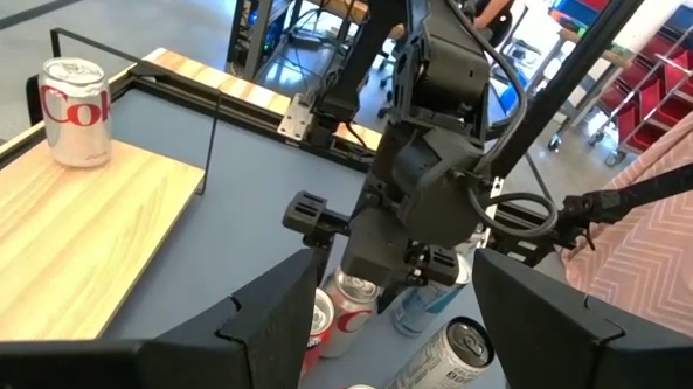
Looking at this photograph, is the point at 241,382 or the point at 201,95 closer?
the point at 241,382

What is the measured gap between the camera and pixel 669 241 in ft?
6.926

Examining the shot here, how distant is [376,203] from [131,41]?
2.906 m

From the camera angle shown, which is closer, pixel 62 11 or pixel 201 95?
pixel 201 95

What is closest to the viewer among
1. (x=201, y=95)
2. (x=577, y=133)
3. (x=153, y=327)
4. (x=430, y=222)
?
(x=430, y=222)

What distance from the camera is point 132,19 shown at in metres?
2.827

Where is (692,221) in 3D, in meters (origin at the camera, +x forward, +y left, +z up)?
(2.021, -1.932, -0.150)

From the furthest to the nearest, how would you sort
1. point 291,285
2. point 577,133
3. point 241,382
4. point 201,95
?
point 577,133
point 201,95
point 291,285
point 241,382

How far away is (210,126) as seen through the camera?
0.741 meters

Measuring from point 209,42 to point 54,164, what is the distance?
9.314 feet

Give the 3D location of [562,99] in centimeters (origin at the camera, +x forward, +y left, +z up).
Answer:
(68.9, -40.3, 17.6)

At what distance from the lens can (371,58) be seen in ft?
1.985

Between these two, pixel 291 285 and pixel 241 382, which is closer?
pixel 241 382

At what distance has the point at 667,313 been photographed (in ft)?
6.443

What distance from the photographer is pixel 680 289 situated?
6.415 feet

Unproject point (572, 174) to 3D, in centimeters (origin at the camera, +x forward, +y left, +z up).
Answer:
(355.3, -217.4, 19.0)

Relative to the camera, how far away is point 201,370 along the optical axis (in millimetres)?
46

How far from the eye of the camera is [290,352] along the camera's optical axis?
0.265ft

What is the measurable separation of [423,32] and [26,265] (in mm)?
446

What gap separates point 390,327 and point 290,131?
0.451m

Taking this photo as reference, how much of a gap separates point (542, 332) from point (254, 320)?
0.054m

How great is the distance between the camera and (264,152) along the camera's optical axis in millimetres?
747

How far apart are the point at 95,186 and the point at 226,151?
0.248 meters
